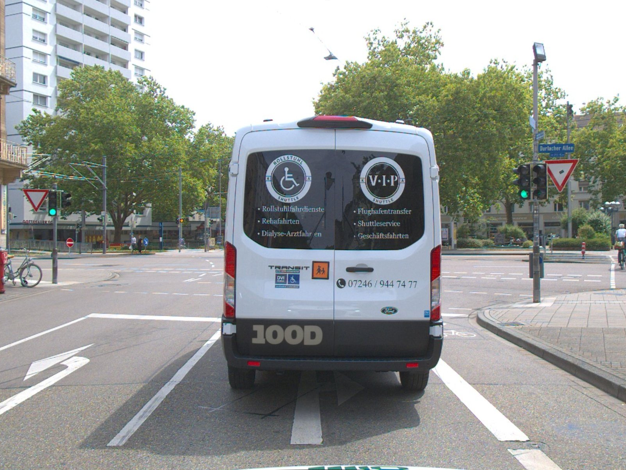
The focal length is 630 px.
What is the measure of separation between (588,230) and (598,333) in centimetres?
4752

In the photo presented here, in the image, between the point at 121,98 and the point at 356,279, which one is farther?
the point at 121,98

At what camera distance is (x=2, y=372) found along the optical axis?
25.1 ft

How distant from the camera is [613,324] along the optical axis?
982 centimetres

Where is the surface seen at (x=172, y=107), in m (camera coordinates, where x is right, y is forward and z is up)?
(-17.80, 80.17, 15.31)

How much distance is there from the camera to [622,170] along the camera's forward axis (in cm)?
7262

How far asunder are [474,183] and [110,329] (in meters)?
53.4

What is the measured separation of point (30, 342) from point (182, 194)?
67.0 m

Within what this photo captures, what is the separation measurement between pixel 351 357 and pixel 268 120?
2.04 m

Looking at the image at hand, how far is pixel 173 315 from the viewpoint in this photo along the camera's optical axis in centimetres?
1272

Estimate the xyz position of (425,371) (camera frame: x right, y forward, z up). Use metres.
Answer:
(0.93, 5.20, -1.07)

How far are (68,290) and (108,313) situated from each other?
677cm

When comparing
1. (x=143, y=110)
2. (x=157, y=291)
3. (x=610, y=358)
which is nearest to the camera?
(x=610, y=358)

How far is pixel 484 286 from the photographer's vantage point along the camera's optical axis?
1910 centimetres

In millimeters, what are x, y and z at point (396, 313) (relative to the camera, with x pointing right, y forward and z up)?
(699, 5245, -625)

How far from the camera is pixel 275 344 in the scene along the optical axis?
5.25 m

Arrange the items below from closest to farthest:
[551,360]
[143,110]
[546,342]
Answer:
[551,360]
[546,342]
[143,110]

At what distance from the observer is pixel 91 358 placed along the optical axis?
821 cm

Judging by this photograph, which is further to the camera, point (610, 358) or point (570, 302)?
point (570, 302)

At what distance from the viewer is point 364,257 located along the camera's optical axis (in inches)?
208

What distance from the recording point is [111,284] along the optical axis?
71.5 feet

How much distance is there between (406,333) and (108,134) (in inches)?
2835

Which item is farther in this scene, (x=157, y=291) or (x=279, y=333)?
(x=157, y=291)
